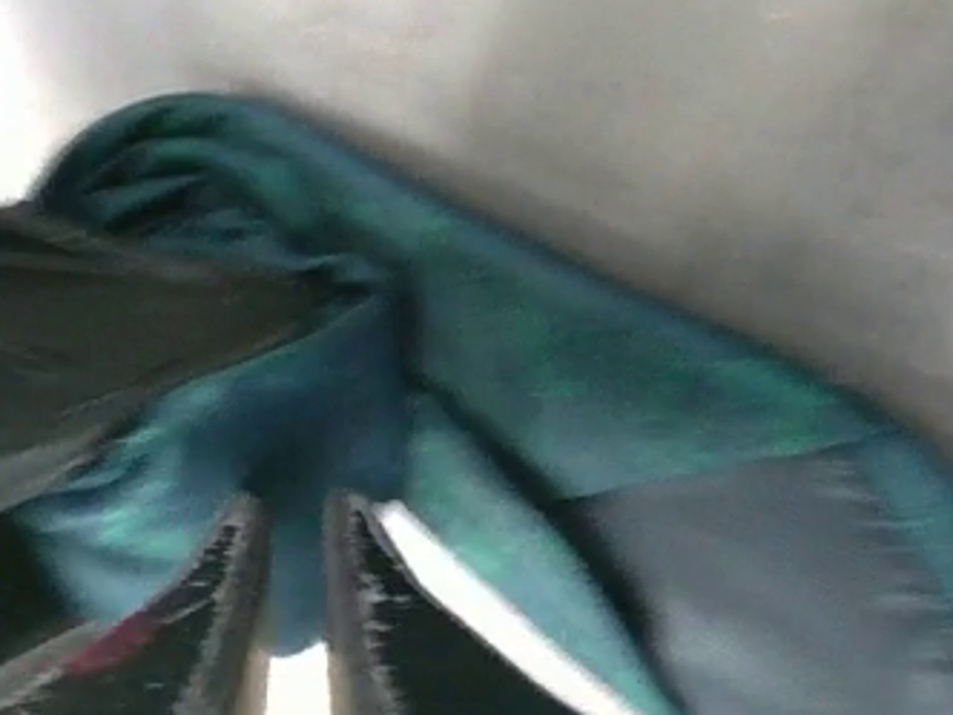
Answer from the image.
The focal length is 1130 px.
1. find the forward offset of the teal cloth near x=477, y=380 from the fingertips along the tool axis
Looks like 1.9 centimetres.
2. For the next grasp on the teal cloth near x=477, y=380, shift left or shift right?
I'd say right.
